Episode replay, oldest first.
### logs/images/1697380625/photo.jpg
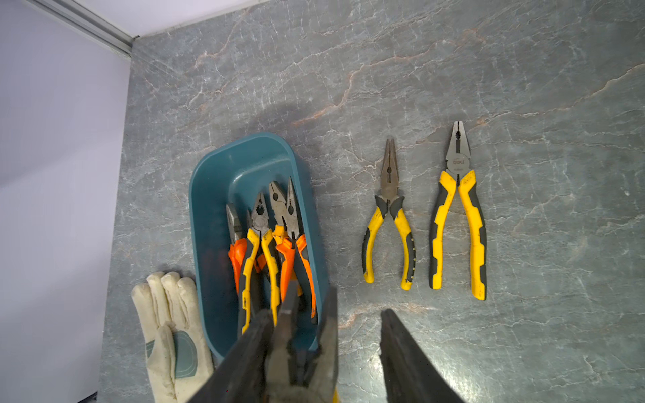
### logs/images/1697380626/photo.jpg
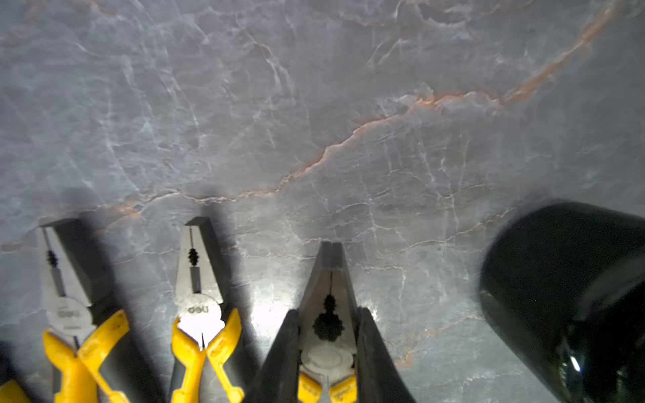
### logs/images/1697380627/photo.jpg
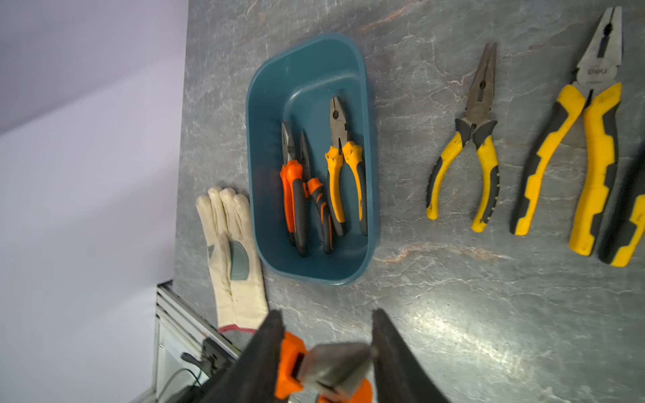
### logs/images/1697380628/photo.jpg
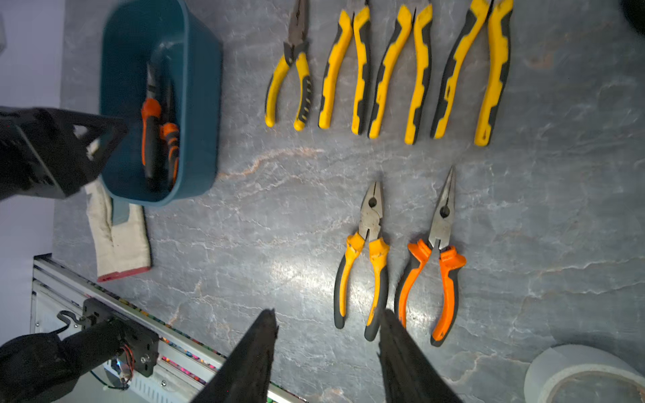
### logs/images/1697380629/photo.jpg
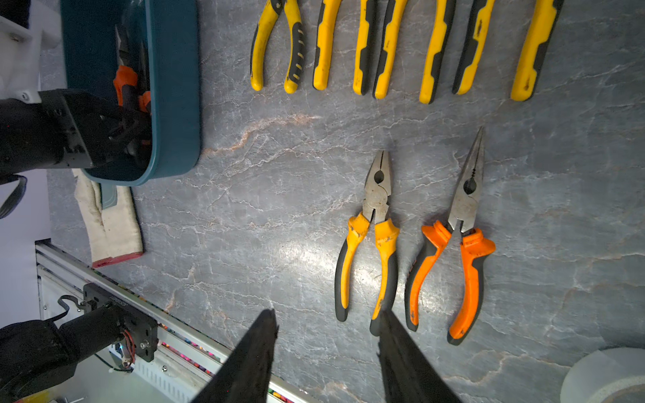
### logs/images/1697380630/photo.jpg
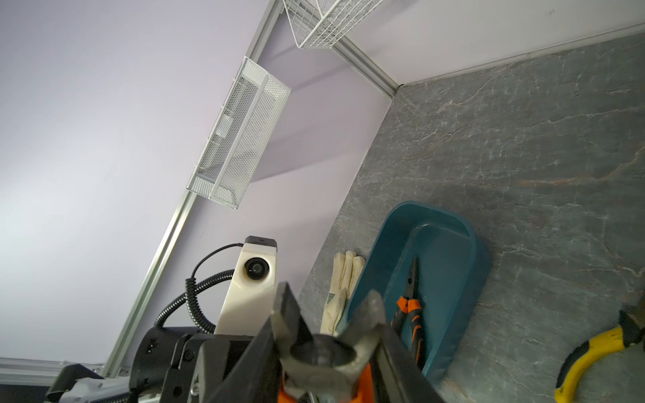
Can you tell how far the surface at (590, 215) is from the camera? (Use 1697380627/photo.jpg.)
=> roughly 17.6cm
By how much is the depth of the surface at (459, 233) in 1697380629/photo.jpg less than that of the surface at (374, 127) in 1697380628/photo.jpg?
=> 4.5cm
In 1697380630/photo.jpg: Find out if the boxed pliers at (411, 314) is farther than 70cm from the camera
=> nope
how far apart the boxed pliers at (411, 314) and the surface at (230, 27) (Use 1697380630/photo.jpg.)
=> roughly 67.4cm
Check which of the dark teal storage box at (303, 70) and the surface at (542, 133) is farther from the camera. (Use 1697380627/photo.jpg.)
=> the dark teal storage box at (303, 70)
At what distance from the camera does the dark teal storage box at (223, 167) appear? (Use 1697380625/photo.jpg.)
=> roughly 32.3cm
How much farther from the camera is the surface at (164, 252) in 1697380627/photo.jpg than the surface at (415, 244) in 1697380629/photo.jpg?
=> 36.7cm
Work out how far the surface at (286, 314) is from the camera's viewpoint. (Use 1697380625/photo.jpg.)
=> roughly 8.6cm
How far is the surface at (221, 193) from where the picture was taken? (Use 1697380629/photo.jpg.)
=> roughly 28.9cm
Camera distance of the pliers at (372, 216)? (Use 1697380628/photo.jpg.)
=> roughly 24.1cm
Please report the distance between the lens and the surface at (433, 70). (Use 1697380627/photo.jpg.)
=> roughly 24.1cm
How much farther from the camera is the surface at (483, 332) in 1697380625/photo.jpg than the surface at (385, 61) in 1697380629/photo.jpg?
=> 4.7cm
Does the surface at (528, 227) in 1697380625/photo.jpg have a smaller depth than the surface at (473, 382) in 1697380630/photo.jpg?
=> yep
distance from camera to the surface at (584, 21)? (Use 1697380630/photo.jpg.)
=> roughly 28.7cm
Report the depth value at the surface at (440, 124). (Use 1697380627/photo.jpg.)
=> roughly 23.9cm
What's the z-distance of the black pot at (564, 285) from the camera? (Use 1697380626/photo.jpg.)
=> roughly 9.6cm
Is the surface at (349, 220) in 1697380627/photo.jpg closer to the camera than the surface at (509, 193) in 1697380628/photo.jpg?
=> nope
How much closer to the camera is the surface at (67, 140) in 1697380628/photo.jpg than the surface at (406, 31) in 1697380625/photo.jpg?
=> 9.7cm
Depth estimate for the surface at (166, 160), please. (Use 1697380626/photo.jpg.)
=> roughly 11.4cm
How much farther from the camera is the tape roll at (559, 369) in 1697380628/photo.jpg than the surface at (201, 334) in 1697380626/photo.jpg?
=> 6.9cm
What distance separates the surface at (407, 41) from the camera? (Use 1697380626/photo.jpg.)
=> roughly 10.9cm
